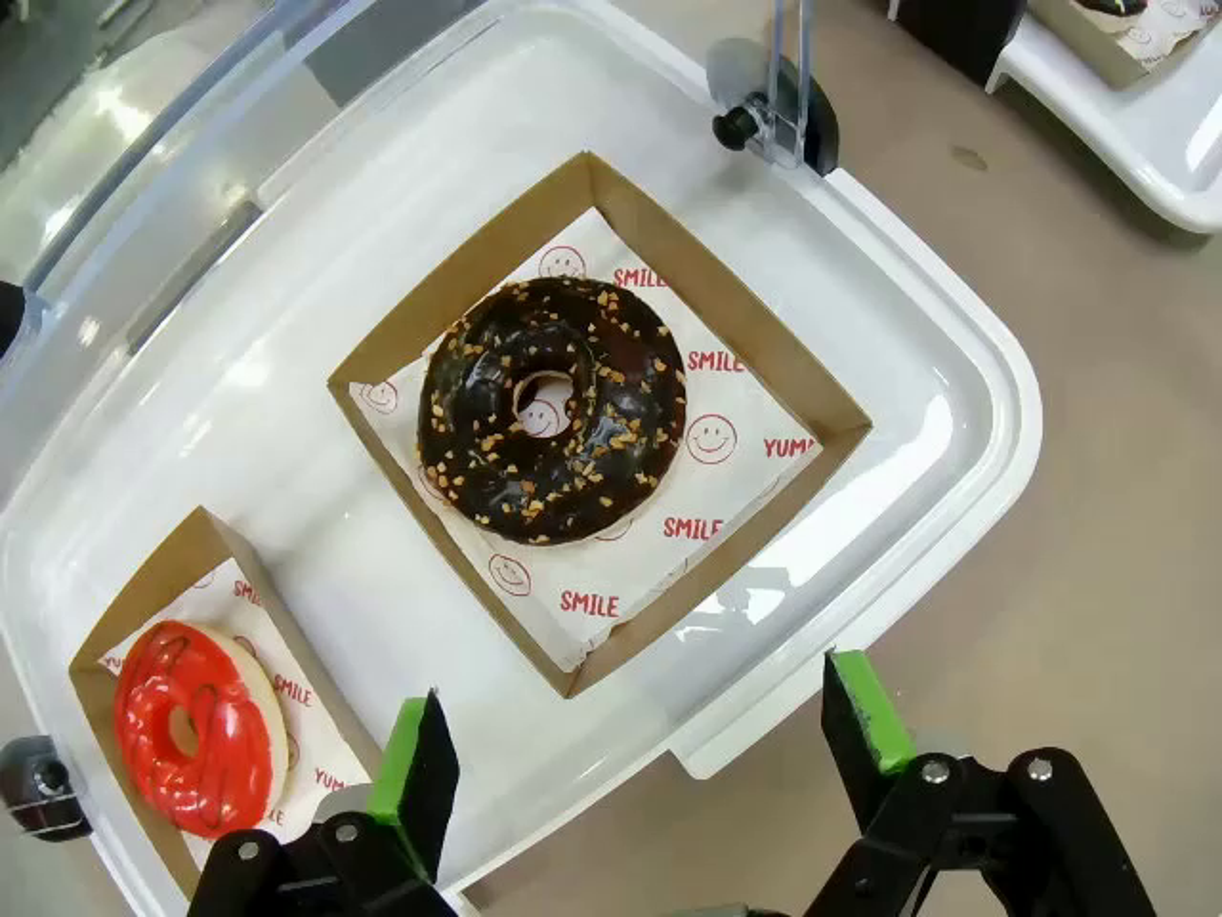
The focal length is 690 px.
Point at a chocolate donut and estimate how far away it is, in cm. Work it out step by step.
Location: (541, 491)
Opposite edges: (551, 279), (551, 543)
Span in the image = 543 − 279 = 264 px
True span ≈ 8.7 cm
Depth = focal length × true span / span in the image = 690 × 8.7 / 264 = 22.7 cm
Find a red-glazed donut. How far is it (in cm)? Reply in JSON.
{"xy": [214, 791], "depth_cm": 22.0}
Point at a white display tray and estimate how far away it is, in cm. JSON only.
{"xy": [222, 419], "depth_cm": 27.6}
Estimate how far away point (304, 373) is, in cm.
27.2
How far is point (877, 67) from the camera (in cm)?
26.0
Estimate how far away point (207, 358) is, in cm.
28.2
